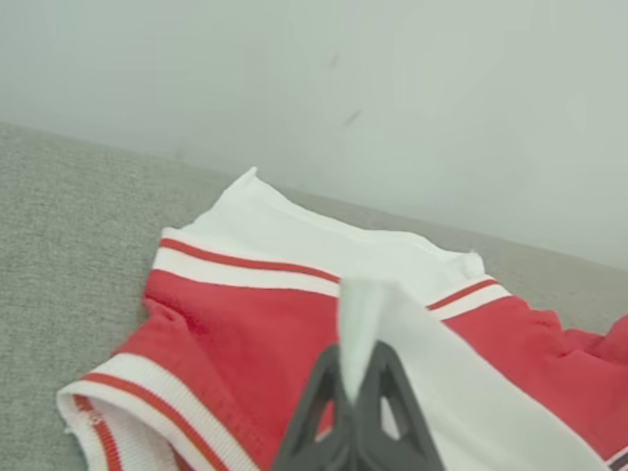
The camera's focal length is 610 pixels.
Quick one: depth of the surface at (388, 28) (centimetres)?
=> 48.4 centimetres
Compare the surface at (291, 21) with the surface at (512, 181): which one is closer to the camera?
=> the surface at (291, 21)
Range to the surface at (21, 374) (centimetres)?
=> 16.8 centimetres
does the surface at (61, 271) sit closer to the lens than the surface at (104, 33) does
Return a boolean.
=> true
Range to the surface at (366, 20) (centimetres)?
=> 47.6 centimetres
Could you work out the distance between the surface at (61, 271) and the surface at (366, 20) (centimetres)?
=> 33.6 centimetres
